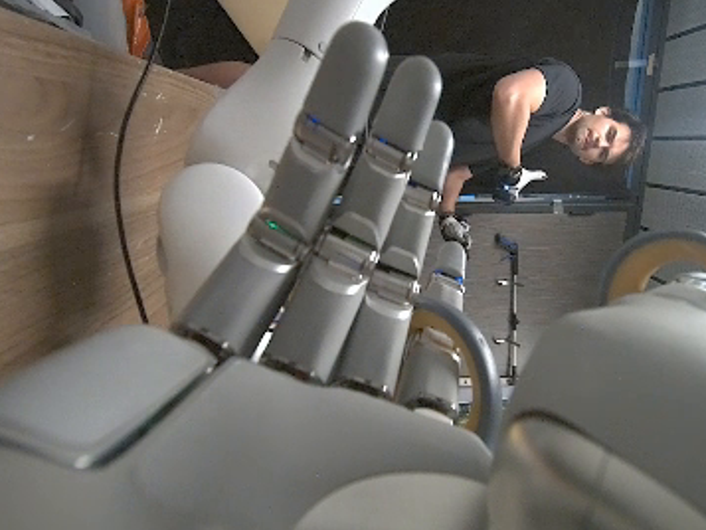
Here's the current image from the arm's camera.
From the viewpoint of this photo, the spot at <111, 91> is 38.0 cm away.
Given the spot at <66, 321> and the spot at <481, 14>, the farther one from the lens is the spot at <481, 14>.
The camera sees the spot at <523, 28> at a depth of 186.9 cm.
For the spot at <117, 319> versus the spot at <532, 234>, closer to the camera is the spot at <117, 319>.
The spot at <202, 264> sits 30.0 cm from the camera.
